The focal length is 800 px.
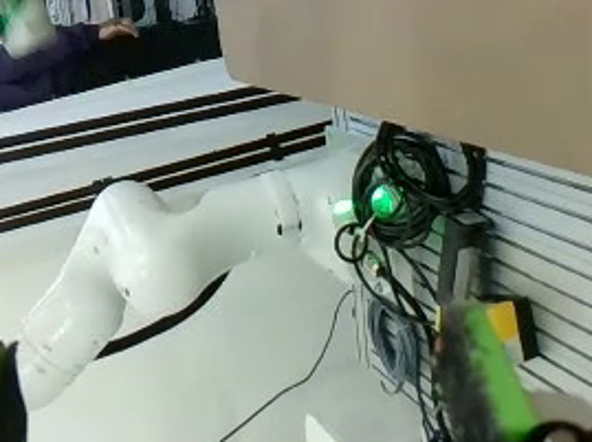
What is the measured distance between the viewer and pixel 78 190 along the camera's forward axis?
166.0 cm

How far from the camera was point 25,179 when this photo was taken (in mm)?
1662

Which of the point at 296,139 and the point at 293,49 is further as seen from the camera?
the point at 296,139

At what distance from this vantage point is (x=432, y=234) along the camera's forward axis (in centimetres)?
98.3

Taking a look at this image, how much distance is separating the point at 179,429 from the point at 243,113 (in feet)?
2.919

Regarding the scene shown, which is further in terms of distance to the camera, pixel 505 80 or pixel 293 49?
pixel 293 49

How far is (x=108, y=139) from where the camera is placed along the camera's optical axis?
5.503 ft

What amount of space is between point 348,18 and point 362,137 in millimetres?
323

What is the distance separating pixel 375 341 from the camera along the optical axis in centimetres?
123.9

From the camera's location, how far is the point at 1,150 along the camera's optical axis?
1623 mm

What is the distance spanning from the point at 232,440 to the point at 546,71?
181.6cm

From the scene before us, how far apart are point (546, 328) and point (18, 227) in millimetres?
1187

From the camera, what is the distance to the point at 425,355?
1079 mm

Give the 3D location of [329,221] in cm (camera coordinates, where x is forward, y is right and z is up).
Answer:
(104.7, 4.4, -0.1)

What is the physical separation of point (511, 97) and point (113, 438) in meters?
1.703

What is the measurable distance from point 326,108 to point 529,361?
1080mm

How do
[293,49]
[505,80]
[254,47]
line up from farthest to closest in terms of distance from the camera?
[254,47]
[293,49]
[505,80]

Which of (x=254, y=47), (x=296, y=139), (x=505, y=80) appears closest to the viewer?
(x=505, y=80)

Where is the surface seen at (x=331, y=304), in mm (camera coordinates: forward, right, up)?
(2156, 97, -229)

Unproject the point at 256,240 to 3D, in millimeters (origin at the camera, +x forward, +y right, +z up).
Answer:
(1042, -52, -26)

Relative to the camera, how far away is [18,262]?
1.687 metres

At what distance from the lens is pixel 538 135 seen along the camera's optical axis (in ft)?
1.870
